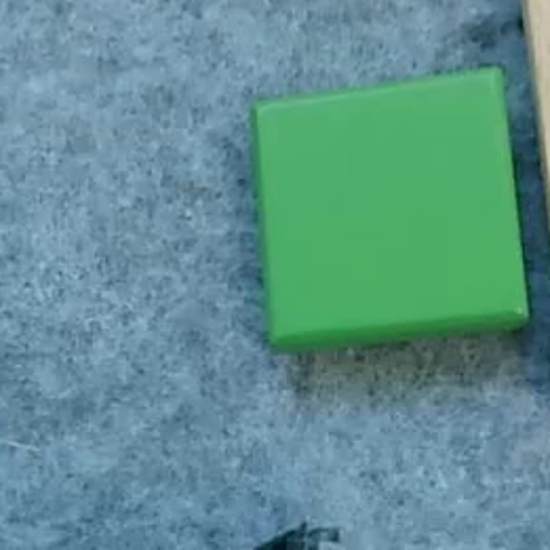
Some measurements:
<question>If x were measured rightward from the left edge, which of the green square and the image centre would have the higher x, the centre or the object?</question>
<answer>The object.</answer>
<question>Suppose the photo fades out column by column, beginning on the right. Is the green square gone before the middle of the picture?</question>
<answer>Yes.</answer>
